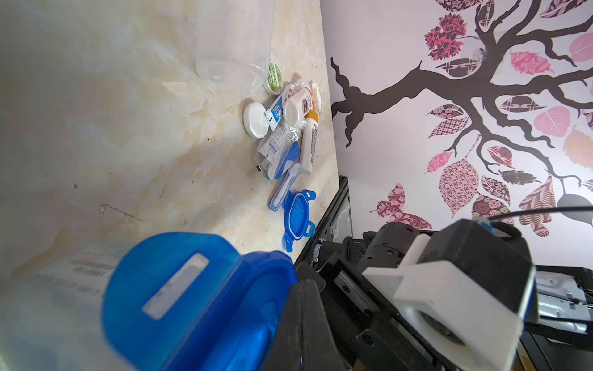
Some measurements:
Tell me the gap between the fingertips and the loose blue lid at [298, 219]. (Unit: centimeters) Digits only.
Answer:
31.9
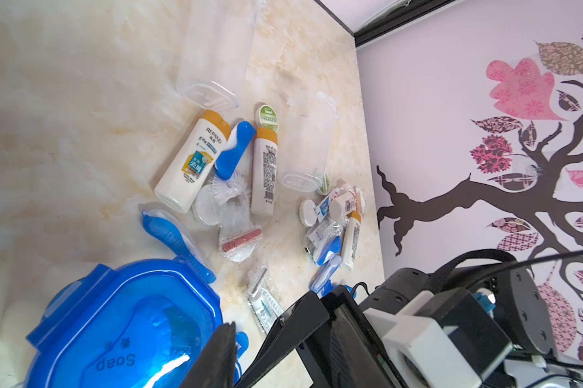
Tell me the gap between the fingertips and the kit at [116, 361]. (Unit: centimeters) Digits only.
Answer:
8.0
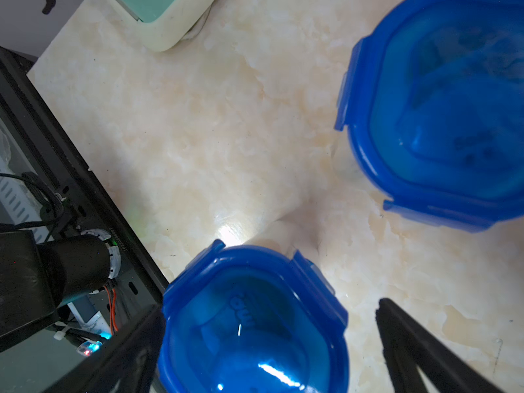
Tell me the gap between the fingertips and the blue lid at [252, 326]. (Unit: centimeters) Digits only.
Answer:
0.9
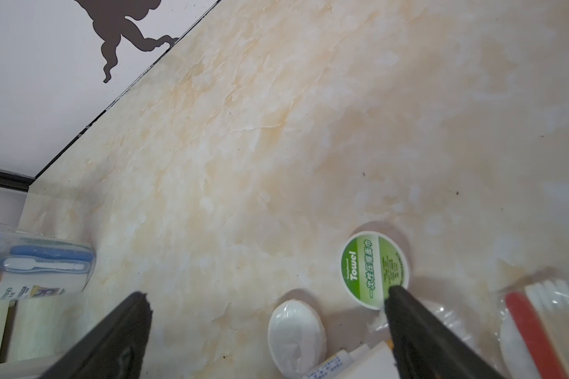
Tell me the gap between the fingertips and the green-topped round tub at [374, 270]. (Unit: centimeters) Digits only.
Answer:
12.4
